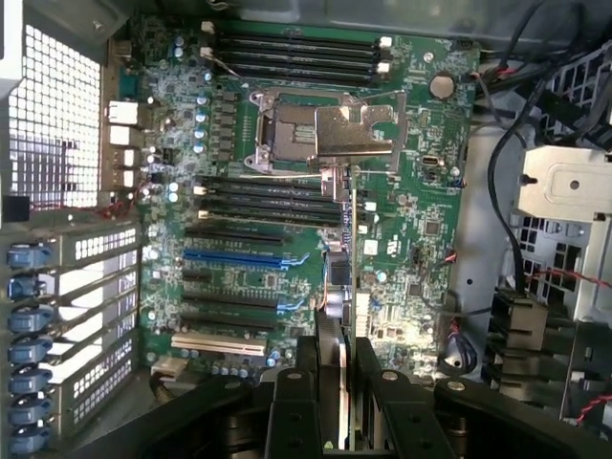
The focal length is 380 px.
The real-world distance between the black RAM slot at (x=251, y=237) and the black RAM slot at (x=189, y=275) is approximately 6.7 cm.
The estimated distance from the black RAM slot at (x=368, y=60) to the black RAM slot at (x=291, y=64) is 6.6 cm.
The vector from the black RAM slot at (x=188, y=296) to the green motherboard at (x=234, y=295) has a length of 4.1 cm.
